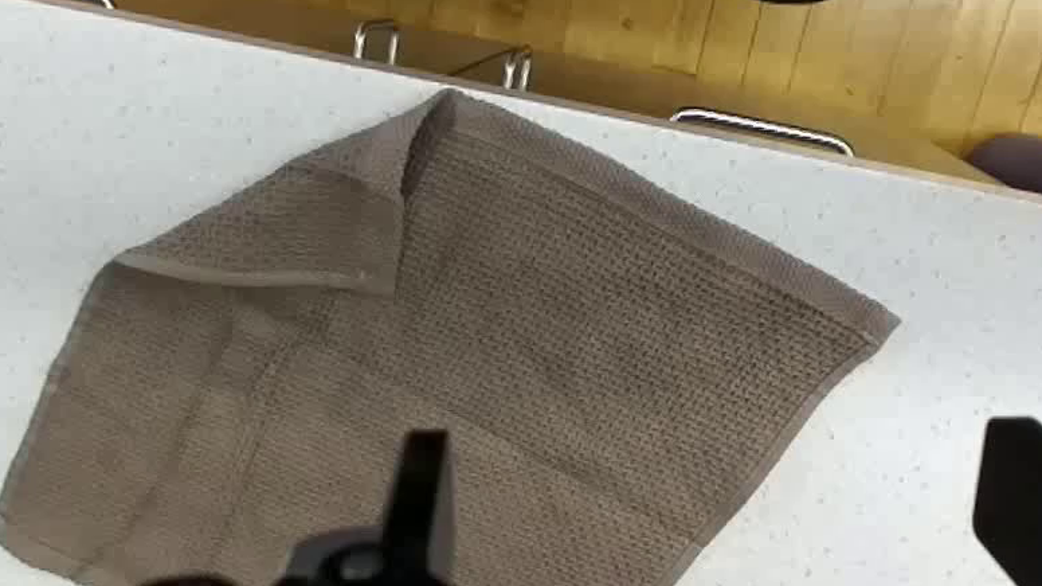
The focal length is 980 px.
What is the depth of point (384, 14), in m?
1.27
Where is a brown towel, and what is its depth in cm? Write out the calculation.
Location: (453, 278)
Endpoints: (109, 266), (711, 536)
Size in the image = √((711 − 109)² + (536 − 266)²) = 660 px
Physical size ≈ 33.5 cm
Distance = focal length × physical size ÷ size in the image = 980 × 33.5 ÷ 660 = 49.7 cm
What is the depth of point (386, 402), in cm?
50.3
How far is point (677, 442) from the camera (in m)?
0.49
